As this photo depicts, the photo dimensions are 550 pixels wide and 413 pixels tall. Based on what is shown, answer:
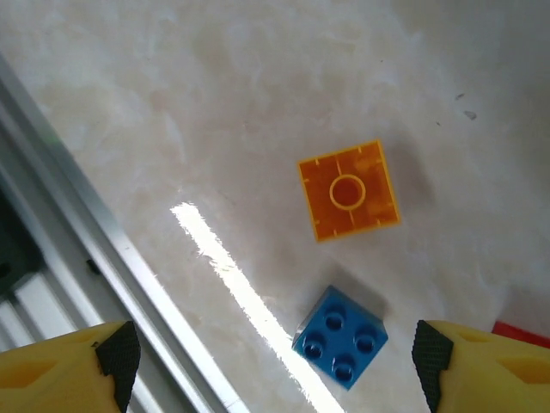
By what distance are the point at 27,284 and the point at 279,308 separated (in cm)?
15.2

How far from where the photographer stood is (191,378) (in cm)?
18.9

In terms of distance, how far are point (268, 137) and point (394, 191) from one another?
2.64 inches

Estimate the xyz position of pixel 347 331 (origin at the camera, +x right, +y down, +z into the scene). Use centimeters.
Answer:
(3.2, 5.3, 14.7)

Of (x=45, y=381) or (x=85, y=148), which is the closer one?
(x=45, y=381)

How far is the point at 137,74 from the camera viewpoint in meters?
0.18

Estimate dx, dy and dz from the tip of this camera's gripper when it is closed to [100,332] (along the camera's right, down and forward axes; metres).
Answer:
(-0.043, -0.006, -0.013)

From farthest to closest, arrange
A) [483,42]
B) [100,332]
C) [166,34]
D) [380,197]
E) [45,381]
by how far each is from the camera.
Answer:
1. [166,34]
2. [483,42]
3. [380,197]
4. [100,332]
5. [45,381]

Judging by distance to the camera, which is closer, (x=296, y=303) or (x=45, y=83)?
(x=296, y=303)

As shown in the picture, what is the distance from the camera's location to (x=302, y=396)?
0.17 metres

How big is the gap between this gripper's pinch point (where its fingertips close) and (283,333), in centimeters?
8.4

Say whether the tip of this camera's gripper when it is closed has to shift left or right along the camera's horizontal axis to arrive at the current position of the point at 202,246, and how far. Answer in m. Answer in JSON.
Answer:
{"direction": "left", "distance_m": 0.039}

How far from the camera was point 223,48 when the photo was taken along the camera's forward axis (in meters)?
0.17

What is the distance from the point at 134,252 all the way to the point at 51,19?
0.14m

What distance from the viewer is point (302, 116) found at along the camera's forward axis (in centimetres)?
16.7

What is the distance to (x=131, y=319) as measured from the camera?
19.3 cm

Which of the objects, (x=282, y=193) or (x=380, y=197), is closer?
(x=380, y=197)

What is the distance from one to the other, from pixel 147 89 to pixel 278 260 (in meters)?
0.12

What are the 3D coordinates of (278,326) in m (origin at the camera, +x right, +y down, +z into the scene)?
(0.002, 0.060, 0.173)

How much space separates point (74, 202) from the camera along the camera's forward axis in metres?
0.20

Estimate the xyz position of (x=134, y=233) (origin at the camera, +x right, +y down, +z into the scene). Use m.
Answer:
(-0.076, 0.013, 0.182)

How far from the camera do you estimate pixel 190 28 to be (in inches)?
6.92

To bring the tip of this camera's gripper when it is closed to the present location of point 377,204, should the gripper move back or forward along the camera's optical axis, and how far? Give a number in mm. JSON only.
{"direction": "forward", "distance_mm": 30}

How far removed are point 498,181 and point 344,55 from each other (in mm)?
93

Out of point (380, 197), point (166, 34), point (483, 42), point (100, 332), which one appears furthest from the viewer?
point (166, 34)

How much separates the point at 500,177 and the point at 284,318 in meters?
0.12

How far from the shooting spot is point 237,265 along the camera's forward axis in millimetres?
176
